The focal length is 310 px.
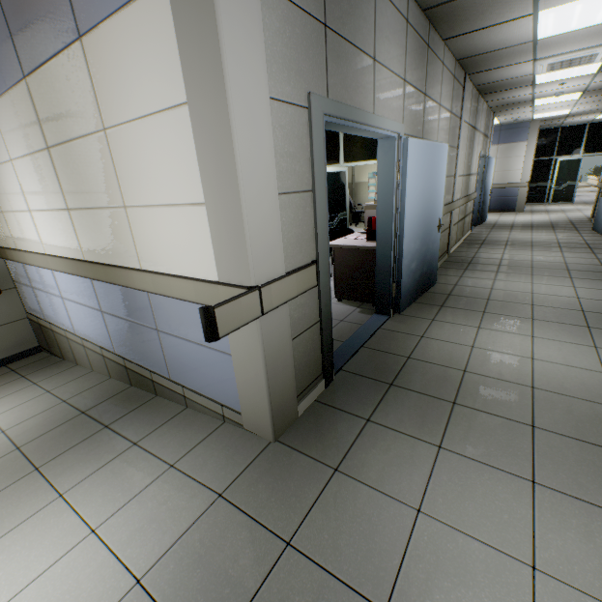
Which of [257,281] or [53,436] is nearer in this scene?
[257,281]

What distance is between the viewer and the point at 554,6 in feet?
11.1

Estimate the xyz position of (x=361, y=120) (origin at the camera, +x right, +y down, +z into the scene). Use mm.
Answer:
(494, -1463, 2519)

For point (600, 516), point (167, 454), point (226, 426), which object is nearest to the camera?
point (600, 516)

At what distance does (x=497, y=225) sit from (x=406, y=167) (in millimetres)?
8458

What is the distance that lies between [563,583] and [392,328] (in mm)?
2535

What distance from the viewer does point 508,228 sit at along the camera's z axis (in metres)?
9.33

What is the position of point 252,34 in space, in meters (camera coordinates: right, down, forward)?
(-0.23, -1.27, 1.49)

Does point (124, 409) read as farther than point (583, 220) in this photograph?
No

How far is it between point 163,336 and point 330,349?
1.42 meters

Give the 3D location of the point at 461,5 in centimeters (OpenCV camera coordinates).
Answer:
(167, -308, 324)

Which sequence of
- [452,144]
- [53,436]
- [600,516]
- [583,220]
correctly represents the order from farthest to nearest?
[583,220] > [452,144] > [53,436] > [600,516]

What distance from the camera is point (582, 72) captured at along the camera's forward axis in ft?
19.5

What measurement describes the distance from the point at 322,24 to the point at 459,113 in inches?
191

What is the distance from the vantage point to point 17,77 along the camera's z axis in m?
2.56

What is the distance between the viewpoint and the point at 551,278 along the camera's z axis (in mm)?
4898

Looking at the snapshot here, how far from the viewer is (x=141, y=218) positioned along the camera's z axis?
222 cm

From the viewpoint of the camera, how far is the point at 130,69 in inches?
70.0

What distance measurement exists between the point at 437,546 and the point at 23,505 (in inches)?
98.7

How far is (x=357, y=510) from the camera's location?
166 centimetres

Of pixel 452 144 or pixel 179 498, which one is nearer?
pixel 179 498

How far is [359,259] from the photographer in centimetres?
419

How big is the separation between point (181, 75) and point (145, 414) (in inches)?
102
